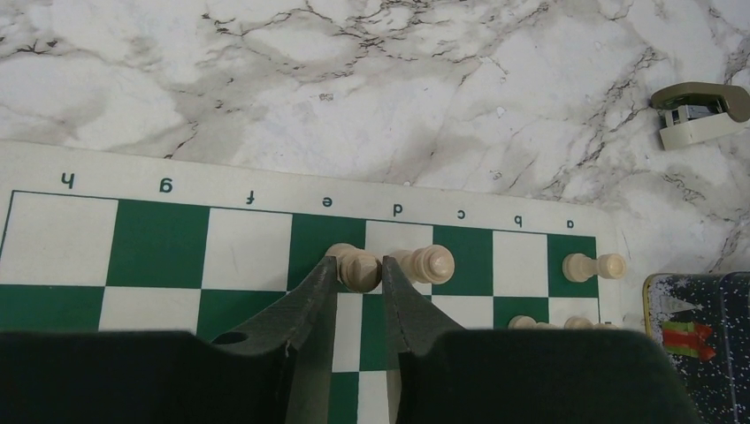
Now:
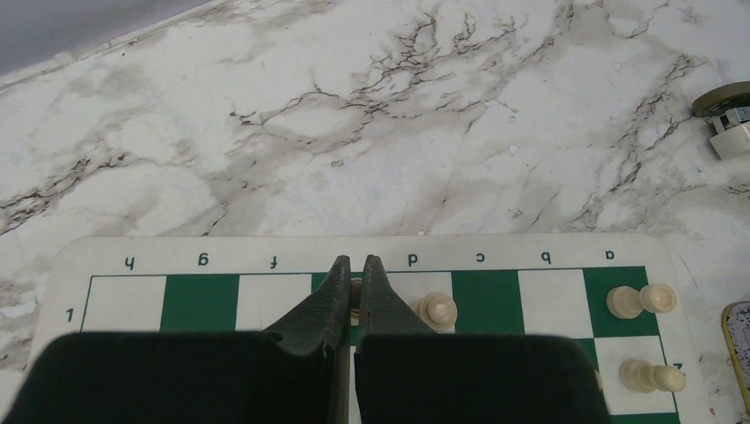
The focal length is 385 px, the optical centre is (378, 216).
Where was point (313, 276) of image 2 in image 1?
[294, 216]
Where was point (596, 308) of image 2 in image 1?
[553, 271]
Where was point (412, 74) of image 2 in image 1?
[412, 12]
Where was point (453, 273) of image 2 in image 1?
[435, 227]
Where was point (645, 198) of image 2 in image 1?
[603, 175]
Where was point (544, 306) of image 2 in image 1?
[511, 266]
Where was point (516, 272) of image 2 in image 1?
[491, 232]
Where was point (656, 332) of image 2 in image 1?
[596, 295]
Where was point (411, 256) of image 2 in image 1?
[396, 206]
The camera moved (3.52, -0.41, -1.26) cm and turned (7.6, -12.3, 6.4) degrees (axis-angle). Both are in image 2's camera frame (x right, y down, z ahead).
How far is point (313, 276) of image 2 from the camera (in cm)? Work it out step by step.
In image 1: (294, 216)
Lens distortion: small
Corrected for the turn = (294, 216) rotated by (-7.6, 12.3, -6.4) degrees = (381, 272)
Disparity in x = 381 - 313 = 68 px
Pixels from centre = 381 - 378 = 3 px
Depth = (focal length * move right - pixels from centre * move ahead) / disparity = (385 * 3.52 - 3 * (-1.26)) / 68 = (1355.2 - (-3.78)) / 68 = 1358.98 / 68 = 20.0 cm
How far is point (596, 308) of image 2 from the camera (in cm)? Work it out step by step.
In image 1: (553, 271)
Lens distortion: small
Corrected for the turn = (553, 271) rotated by (-7.6, 12.3, -6.4) degrees = (682, 308)
Disparity in x = 682 - 596 = 86 px
Pixels from centre = 682 - 378 = 304 px
Depth = (focal length * move right - pixels from centre * move ahead) / disparity = (385 * 3.52 - 304 * (-1.26)) / 86 = (1355.2 - (-383.04)) / 86 = 1738.24 / 86 = 20.2 cm
